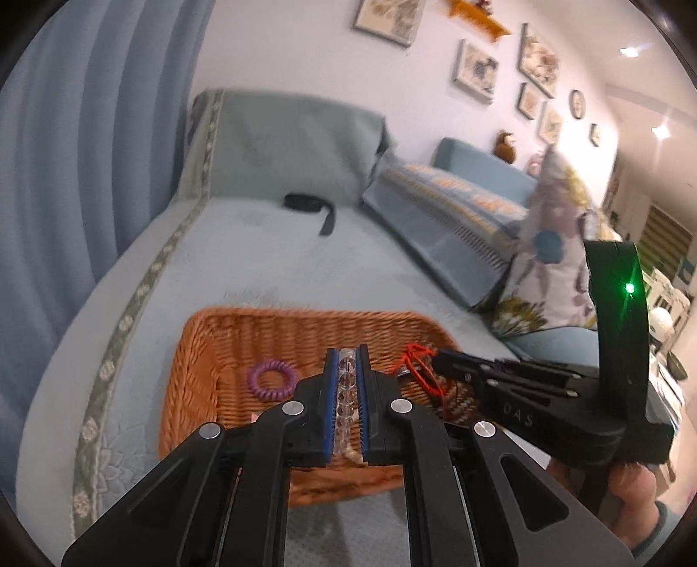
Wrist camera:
* **straight-line distance point (x=352, y=162) to point (x=203, y=452) (inches):** 43.3
* **point (x=352, y=162) distance from lens (inches):** 39.4
* **point (x=158, y=407) z distance from camera (inches):** 7.9
* **camera-to-point (x=203, y=452) distance (inches):** 2.1
* **point (x=314, y=339) camera depth (inches):** 11.4
* **greater camera distance (point (x=240, y=375), point (x=160, y=233)):** point (x=160, y=233)
